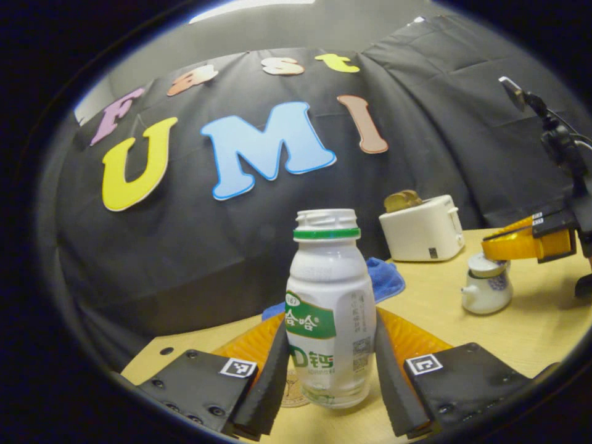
<question>Guess how far the teapot at [487, 285] is from the lens. In inches, please. Use a full sentence.</question>
<answer>From where the picture was taken, the teapot at [487, 285] is about 5.6in away.</answer>
<question>I need to know if point [301, 133] is closer than 40in to the camera. Return a boolean.</question>
<answer>True</answer>
<question>need distance point [349, 353] to the bottle at [332, 309]
In inches, please. Tell me briefly.</question>
<answer>Between point [349, 353] and the bottle at [332, 309], the distance is 1.6in.</answer>
<question>Estimate the distance from the camera to point [333, 190]. In inches, please. Tell me briefly.</question>
<answer>Judging by eye, point [333, 190] is 23.7in from the camera.</answer>
<question>Is it the case that point [169, 250] is closer to the camera than the bottle at [332, 309]? Return a boolean.</question>
<answer>False</answer>
<question>the depth at point [349, 353] (inches)? Tell me briefly.</question>
<answer>The distance from the camera to point [349, 353] is 3.6in.</answer>
